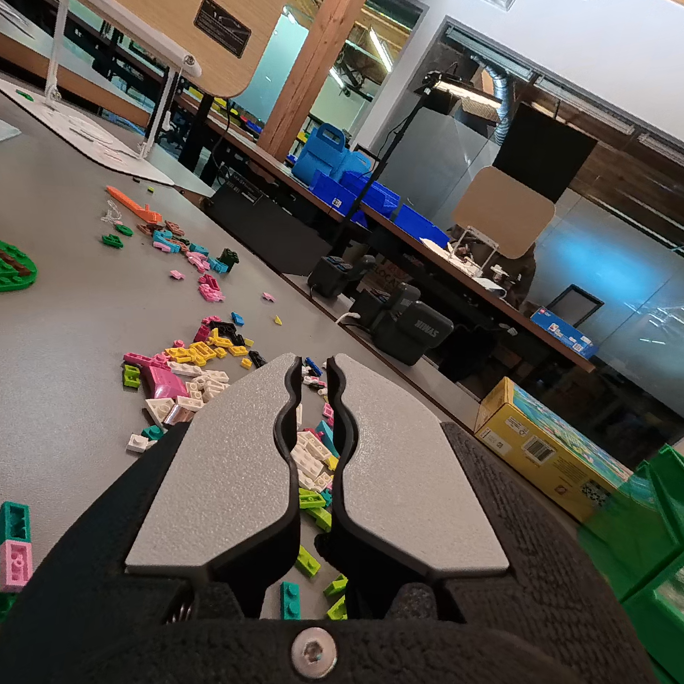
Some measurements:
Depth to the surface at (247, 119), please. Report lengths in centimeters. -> Roughly 416.3 cm
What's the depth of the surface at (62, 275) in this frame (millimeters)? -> Roughly 264 mm
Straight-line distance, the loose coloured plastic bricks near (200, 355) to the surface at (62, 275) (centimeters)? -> Roughly 10.8 cm
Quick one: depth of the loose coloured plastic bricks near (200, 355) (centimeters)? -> Roughly 27.5 cm
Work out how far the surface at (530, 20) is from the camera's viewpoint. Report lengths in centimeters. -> Roughly 351.1 cm
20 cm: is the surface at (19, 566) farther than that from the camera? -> No
